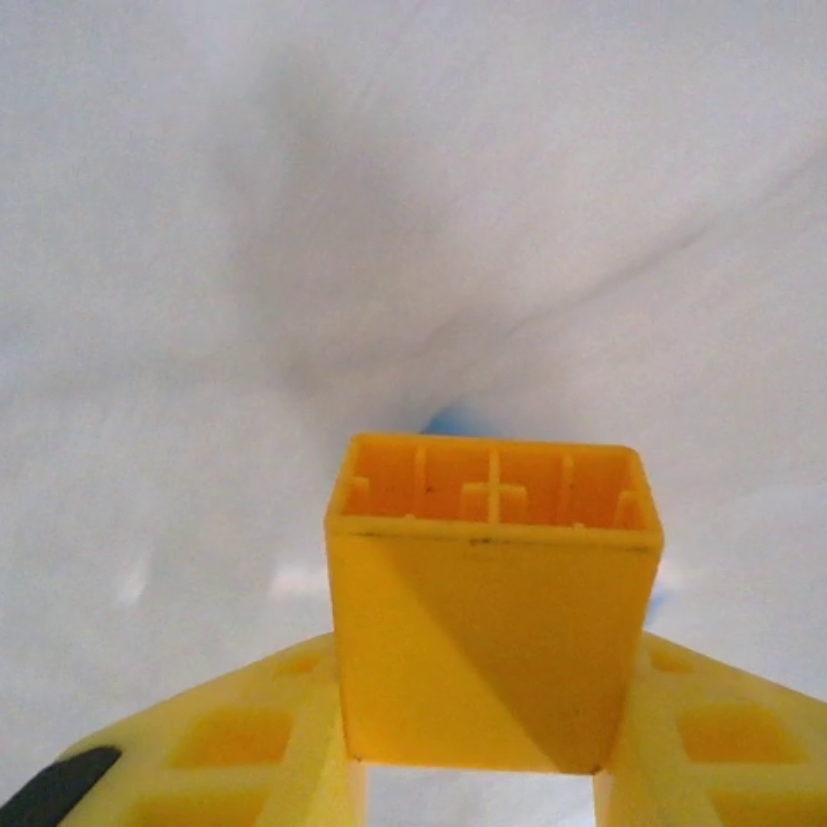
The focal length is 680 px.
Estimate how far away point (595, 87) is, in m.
0.131
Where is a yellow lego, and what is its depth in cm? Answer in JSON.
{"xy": [495, 560], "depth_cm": 6.4}
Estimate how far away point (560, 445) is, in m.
0.076
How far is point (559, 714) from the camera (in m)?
0.074
